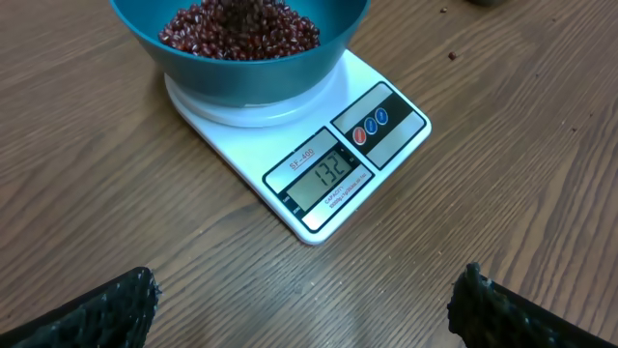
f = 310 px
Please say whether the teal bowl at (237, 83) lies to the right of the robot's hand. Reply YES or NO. NO
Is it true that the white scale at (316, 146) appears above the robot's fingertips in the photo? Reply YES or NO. YES
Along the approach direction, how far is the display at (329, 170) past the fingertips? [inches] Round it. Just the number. 6
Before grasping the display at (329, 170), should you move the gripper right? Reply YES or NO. YES
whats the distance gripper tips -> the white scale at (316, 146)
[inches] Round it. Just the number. 6
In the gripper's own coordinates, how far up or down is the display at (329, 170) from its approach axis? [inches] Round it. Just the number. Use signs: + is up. -1
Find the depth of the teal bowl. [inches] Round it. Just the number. 7
